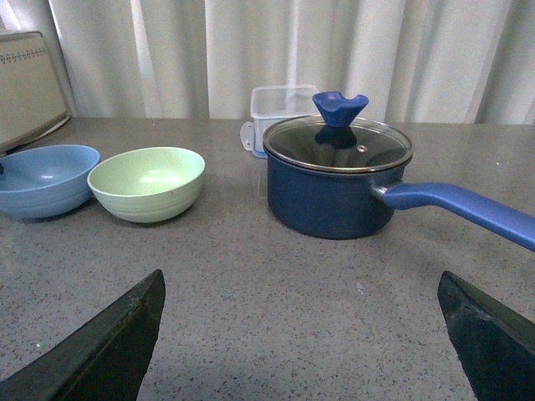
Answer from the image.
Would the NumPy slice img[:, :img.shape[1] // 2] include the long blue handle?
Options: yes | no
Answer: no
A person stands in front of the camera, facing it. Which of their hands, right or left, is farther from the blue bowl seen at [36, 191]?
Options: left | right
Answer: left
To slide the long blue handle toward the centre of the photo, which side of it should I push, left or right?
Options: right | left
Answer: right
